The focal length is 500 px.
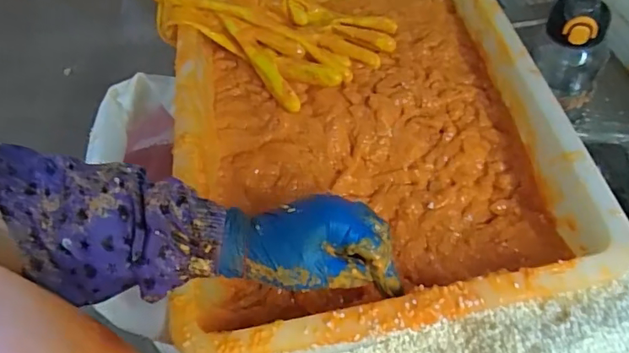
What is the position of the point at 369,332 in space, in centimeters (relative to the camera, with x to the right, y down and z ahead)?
(4.3, 11.9, 38.7)

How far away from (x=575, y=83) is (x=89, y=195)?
0.585 m

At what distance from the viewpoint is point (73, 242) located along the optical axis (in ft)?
1.267

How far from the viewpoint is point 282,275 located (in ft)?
1.282

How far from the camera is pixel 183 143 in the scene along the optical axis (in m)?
0.529

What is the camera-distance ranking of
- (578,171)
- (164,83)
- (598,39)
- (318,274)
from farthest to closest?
1. (164,83)
2. (598,39)
3. (578,171)
4. (318,274)

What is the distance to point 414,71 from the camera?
632mm

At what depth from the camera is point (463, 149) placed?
56.0 centimetres

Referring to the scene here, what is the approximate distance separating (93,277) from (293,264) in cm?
15.0

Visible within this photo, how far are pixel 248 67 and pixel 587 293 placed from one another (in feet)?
1.605

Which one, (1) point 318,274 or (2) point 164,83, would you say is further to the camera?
(2) point 164,83

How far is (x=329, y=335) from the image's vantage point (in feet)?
1.282

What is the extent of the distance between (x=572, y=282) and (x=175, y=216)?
12.55 inches

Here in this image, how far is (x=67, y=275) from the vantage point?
1.300 ft

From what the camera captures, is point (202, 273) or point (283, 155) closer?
point (202, 273)

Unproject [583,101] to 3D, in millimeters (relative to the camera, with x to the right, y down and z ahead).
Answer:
(368, -102, 654)

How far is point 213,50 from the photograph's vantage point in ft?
2.319

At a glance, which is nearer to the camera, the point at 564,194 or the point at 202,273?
the point at 202,273

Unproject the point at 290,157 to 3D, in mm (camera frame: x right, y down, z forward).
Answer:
(-27, -22, 589)

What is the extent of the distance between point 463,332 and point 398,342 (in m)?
0.055

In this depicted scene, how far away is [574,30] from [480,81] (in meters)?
0.121

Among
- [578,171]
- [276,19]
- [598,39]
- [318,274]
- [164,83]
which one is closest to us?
[318,274]

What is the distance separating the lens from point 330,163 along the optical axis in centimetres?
58.5
